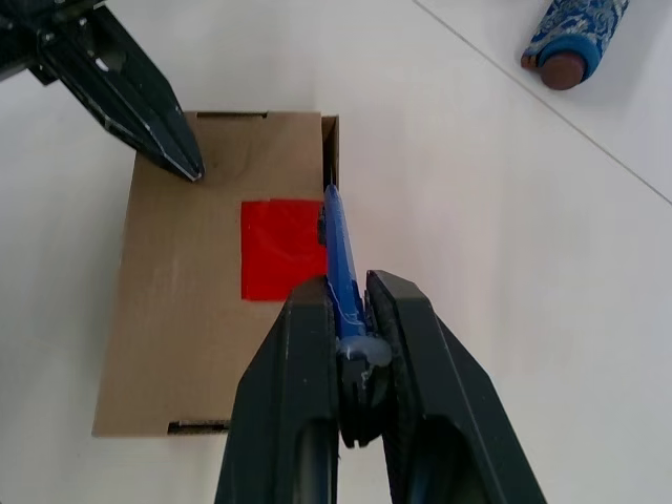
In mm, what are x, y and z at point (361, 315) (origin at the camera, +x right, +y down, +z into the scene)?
(7, 13, 79)

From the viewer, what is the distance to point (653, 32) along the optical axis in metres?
0.325

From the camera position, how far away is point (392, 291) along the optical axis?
0.080 m

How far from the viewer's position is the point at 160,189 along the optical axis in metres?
0.188

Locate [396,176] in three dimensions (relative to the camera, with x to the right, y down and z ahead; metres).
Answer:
(0.045, -0.047, 0.267)

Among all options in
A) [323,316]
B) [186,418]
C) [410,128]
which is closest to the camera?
[323,316]

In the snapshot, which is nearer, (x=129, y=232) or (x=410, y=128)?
(x=129, y=232)

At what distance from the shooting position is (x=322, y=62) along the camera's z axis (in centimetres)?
29.9

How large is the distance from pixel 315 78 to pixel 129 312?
0.207 meters

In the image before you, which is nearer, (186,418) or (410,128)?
(186,418)

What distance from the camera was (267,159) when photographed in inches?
7.74

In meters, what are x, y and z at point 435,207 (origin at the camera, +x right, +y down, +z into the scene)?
(0.068, -0.027, 0.260)

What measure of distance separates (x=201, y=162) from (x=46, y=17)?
0.250 feet

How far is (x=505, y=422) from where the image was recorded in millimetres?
59

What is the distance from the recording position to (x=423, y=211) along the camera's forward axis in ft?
0.849

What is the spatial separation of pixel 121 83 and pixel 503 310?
22.4 cm

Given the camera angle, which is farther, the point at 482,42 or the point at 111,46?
the point at 482,42

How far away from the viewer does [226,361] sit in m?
0.163

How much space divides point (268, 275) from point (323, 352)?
4.44 inches

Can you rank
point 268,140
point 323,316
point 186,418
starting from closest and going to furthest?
point 323,316
point 186,418
point 268,140

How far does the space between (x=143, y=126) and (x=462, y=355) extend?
0.525ft

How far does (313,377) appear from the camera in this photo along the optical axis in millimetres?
61
